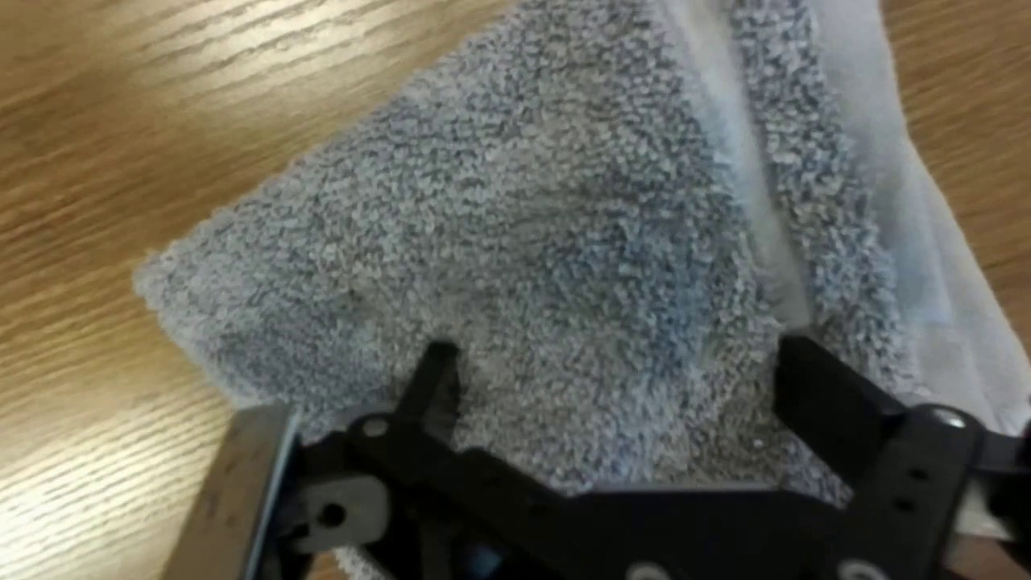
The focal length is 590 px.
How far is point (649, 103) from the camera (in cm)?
13.7
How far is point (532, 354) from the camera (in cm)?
15.4
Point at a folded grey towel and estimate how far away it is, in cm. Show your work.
Pixel: (524, 201)
Edge pixels: (161, 252), (970, 252)
Apparent size = 970 - 161 = 809 px
True size ≈ 20.7 cm
Distance from the camera = focal length * true size / apparent size = 590 * 20.7 / 809 = 15.1 cm
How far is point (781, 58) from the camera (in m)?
0.136
